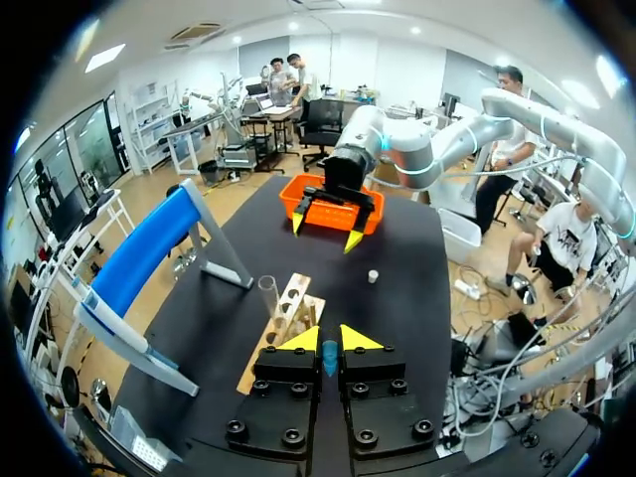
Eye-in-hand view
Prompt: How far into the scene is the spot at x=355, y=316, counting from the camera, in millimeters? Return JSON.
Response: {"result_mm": 434}

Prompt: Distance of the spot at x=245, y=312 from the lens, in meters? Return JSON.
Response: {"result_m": 0.426}

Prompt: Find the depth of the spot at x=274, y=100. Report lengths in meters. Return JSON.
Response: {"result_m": 2.280}

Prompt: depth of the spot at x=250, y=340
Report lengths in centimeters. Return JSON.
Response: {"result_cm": 38.4}

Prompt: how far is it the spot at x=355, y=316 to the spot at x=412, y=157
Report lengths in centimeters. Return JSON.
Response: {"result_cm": 36.6}

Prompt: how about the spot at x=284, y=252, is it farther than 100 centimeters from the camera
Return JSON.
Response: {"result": false}

